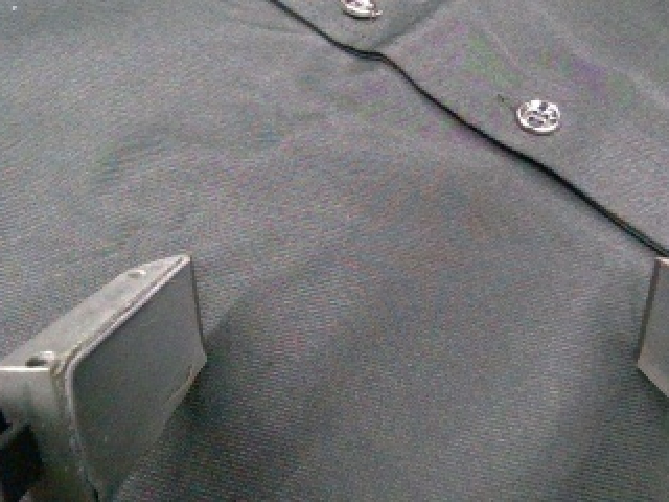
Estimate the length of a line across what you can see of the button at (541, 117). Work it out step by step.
Real span ≈ 1.1 cm
Edges: (517, 117), (559, 117)
Apparent span = 559 − 517 = 42 px
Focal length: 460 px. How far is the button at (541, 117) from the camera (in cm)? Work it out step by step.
Depth = focal length × real span ÷ apparent span = 460 × 1.1 ÷ 42 = 12.0 cm
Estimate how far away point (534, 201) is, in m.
0.110
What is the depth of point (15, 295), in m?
0.093
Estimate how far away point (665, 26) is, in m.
0.138
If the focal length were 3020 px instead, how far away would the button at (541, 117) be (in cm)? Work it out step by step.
Depth = focal length × real span ÷ apparent span = 3020 × 1.1 ÷ 42 = 79.1 cm
